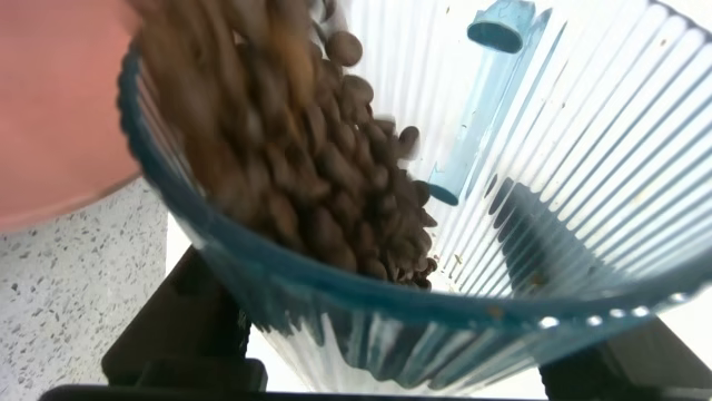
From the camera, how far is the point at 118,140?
83 millimetres

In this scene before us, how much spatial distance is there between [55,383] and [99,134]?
0.624 ft

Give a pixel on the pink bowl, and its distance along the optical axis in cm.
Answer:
(56,111), 7.6 cm

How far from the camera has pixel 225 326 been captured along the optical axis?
76mm

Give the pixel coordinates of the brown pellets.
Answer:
(300, 145)

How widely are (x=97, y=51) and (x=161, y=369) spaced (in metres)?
0.078

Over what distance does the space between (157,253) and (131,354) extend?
8.62 inches

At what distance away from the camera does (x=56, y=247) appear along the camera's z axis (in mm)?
164

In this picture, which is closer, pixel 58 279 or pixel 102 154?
pixel 102 154

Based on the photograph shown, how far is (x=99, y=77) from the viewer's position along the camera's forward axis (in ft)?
0.285

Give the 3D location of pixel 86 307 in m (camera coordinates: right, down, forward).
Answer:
(-0.148, 0.057, 0.199)

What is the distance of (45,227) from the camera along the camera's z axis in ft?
0.505

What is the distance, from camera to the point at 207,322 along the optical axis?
0.239 ft

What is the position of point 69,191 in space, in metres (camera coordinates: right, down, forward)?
(-0.053, -0.003, 0.067)

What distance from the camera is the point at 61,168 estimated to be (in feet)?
0.226

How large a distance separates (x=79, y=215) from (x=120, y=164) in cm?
12.1

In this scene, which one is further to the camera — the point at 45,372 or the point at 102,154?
the point at 45,372

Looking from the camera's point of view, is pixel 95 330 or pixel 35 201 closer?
pixel 35 201

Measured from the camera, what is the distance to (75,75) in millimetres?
84
